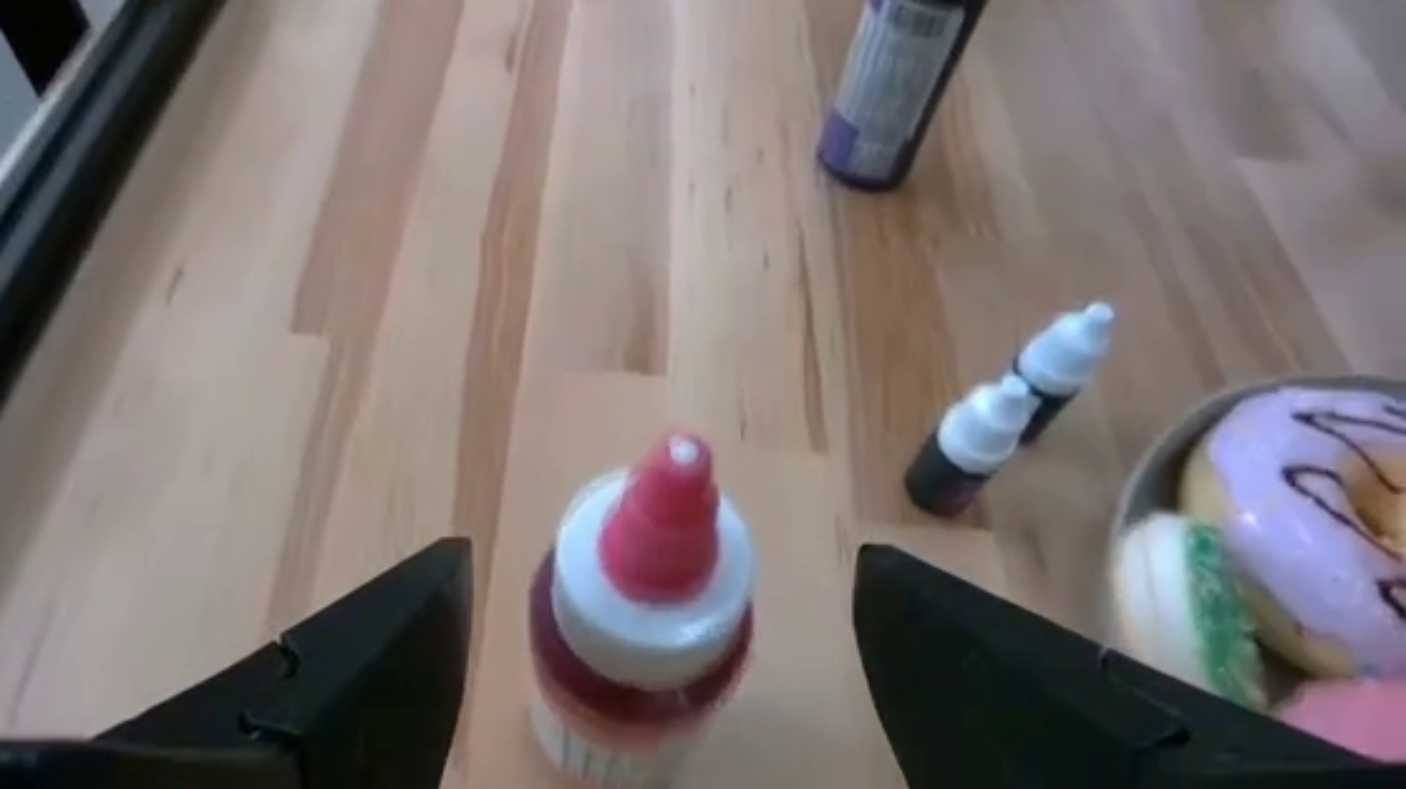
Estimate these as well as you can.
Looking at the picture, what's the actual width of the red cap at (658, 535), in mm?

12 mm

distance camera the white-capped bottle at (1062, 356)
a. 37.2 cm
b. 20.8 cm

b

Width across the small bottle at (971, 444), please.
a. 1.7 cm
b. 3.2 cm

a

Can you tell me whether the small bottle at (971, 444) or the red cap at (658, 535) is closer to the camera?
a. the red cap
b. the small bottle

a

